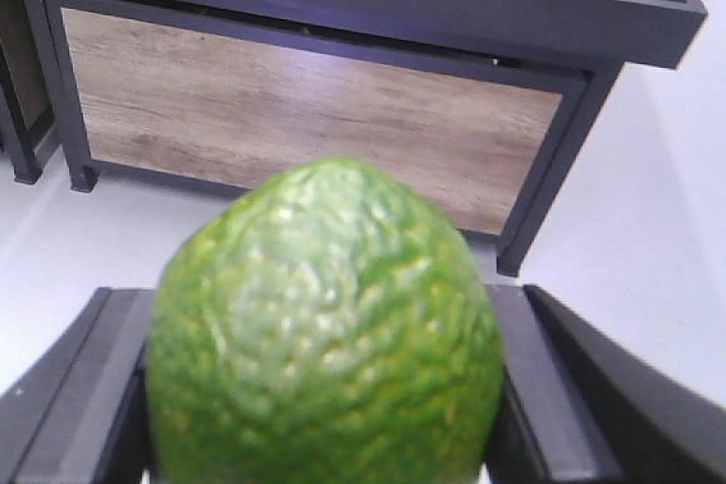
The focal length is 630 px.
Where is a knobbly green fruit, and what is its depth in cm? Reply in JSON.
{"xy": [323, 357], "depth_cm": 8.3}
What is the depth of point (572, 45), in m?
0.990
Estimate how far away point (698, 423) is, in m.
0.073
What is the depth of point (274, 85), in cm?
124.0
